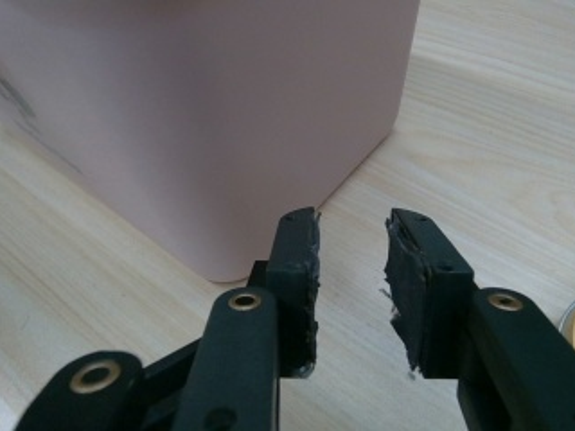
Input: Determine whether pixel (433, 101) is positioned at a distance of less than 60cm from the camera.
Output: yes
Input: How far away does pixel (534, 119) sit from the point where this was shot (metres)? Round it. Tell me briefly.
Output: Pixel (534, 119) appears at a camera distance of 0.23m.
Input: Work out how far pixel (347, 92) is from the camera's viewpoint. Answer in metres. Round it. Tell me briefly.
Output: From where the picture was taken, pixel (347, 92) is about 0.16m away.
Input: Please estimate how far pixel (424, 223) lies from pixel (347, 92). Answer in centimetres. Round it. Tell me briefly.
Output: A straight line from pixel (424, 223) to pixel (347, 92) would be 9cm long.
